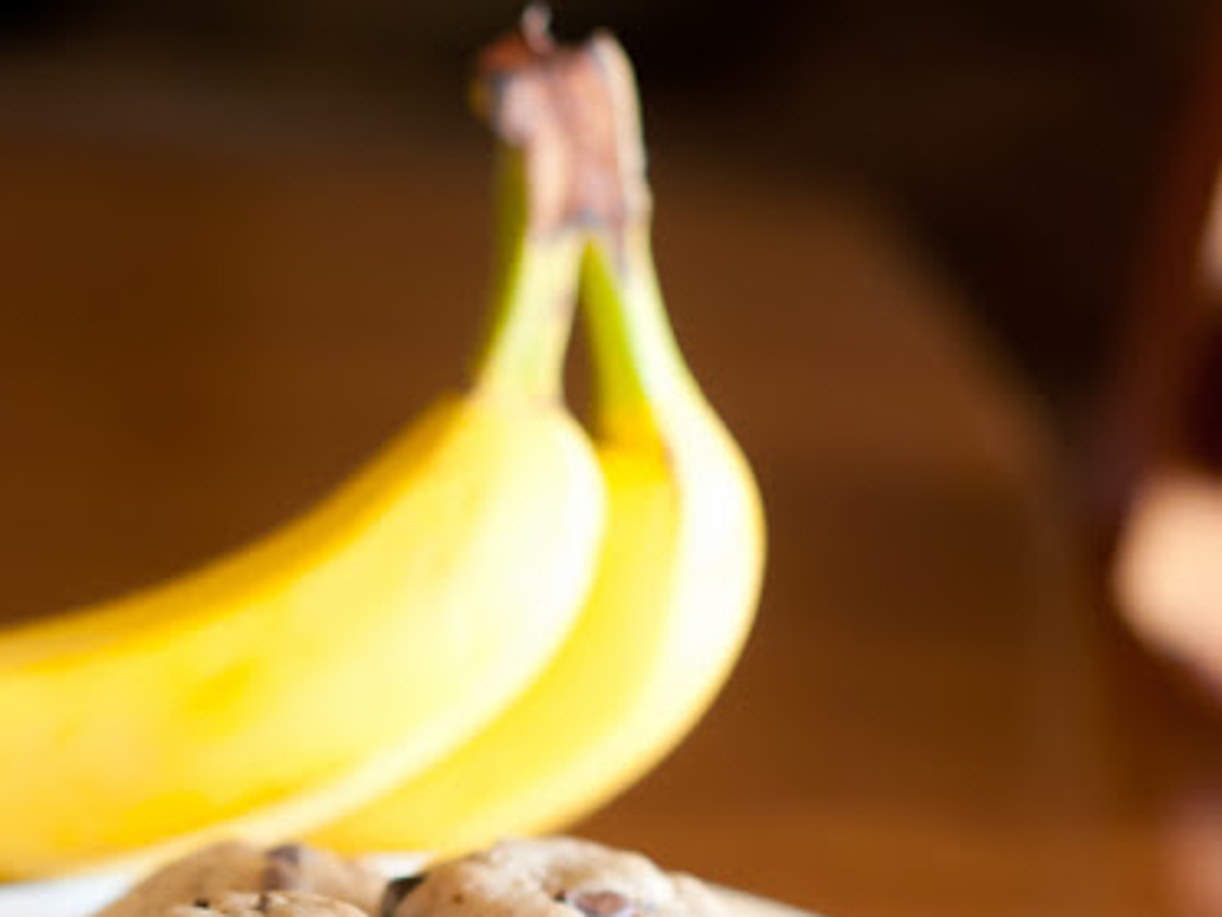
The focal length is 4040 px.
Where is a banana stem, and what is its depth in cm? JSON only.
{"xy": [527, 290], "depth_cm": 64.8}
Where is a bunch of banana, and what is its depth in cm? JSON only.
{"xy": [313, 626], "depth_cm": 64.1}
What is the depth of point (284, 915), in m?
0.50
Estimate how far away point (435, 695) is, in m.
0.64
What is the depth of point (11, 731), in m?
0.64
